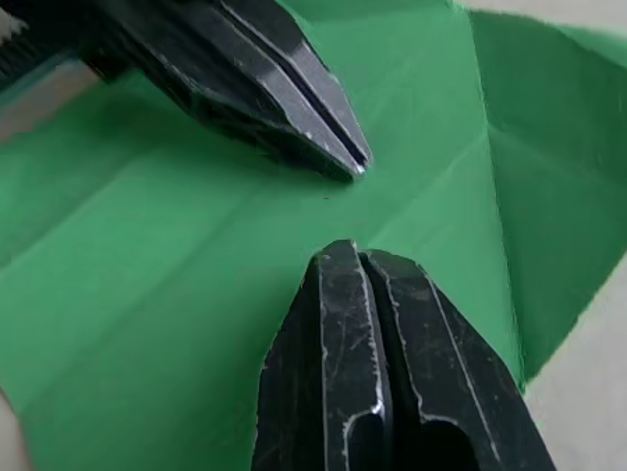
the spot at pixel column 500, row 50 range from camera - 5 inches
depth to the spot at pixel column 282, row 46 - 5 inches
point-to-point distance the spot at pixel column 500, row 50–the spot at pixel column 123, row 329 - 4 inches
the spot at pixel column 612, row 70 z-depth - 4 inches
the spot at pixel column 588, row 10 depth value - 5 inches
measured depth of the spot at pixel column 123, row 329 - 4 inches
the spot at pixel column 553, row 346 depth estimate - 4 inches
